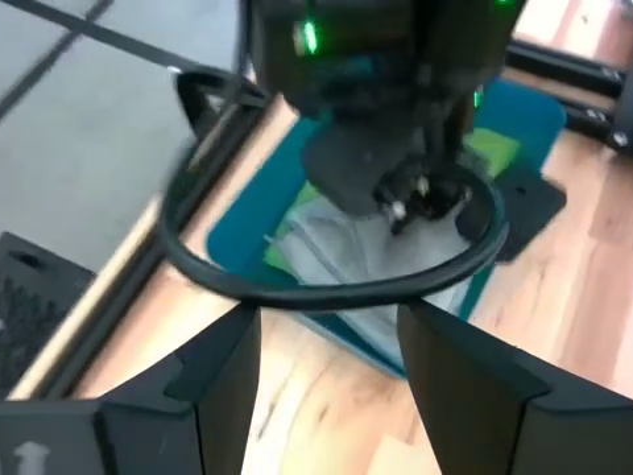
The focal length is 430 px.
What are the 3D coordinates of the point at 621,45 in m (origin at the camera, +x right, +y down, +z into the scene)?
(0.311, -0.196, 0.457)

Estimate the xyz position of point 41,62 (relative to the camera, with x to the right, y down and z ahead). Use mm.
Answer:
(-1129, -718, 1671)

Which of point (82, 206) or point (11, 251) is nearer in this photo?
point (11, 251)

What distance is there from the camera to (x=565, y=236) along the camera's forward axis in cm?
37.2

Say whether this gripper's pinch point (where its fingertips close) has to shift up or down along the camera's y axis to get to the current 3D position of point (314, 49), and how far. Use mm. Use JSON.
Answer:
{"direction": "up", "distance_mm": 100}

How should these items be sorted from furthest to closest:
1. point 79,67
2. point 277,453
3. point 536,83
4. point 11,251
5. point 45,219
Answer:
point 79,67, point 45,219, point 11,251, point 536,83, point 277,453

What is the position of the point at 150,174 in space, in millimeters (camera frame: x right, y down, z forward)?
(-565, -213, 1420)

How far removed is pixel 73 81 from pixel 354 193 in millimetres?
1813

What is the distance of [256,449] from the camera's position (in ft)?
1.003

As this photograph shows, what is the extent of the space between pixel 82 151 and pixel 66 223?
290 millimetres

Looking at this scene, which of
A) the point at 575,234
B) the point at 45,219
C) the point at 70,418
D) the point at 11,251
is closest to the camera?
the point at 70,418

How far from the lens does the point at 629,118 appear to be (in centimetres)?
38.6

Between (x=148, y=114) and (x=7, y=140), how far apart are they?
53.7 centimetres

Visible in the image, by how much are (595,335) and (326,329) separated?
0.205 m

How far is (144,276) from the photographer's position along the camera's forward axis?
0.358 metres

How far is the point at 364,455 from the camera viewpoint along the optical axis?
0.303 m

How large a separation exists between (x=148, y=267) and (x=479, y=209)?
0.268 meters

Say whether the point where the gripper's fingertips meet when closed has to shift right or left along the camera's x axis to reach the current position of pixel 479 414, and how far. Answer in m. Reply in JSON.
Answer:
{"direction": "right", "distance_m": 0.024}

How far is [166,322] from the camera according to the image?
1.134ft

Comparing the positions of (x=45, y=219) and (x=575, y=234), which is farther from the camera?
(x=45, y=219)

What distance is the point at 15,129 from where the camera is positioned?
152.1 centimetres

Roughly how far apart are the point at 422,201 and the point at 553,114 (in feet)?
0.547

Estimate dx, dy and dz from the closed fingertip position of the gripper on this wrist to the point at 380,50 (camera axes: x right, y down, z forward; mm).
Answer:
(26, -103, 83)

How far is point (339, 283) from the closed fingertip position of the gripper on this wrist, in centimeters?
21.0

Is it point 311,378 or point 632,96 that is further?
point 632,96

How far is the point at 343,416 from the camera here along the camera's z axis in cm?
31.5

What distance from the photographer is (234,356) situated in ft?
0.244
